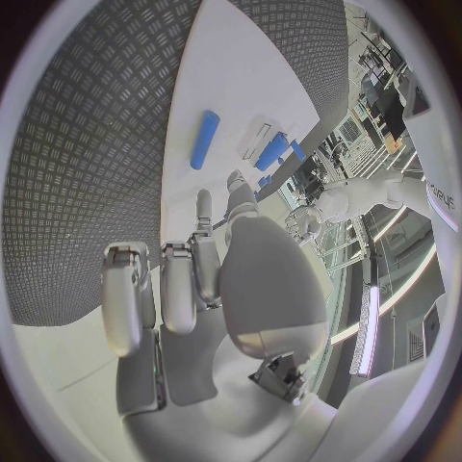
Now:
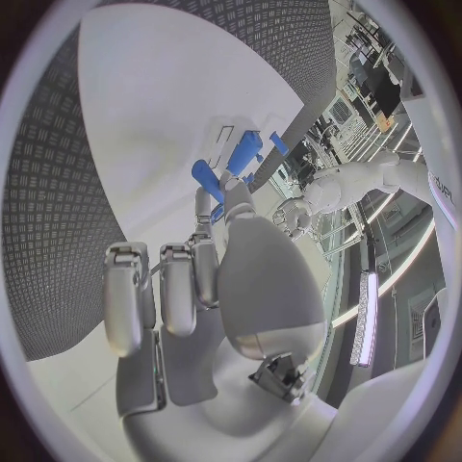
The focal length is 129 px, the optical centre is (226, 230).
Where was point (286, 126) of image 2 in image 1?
[304, 135]
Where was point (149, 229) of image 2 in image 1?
[181, 204]
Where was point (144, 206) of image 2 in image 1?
[187, 177]
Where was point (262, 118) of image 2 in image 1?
[287, 124]
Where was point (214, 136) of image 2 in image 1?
[255, 129]
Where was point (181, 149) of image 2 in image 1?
[230, 133]
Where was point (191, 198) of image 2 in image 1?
[220, 185]
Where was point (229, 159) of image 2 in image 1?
[261, 154]
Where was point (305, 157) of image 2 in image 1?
[314, 172]
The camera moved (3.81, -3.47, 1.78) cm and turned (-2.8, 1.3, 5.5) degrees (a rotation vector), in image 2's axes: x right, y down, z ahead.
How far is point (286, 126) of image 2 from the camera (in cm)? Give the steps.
Match in image 1: (304, 135)
Lens distortion: too large to triangulate
Estimated depth ≈ 26.3 cm
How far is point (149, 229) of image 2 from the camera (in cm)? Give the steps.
Match in image 1: (181, 204)
Lens distortion: too large to triangulate
Estimated depth ≈ 18.1 cm
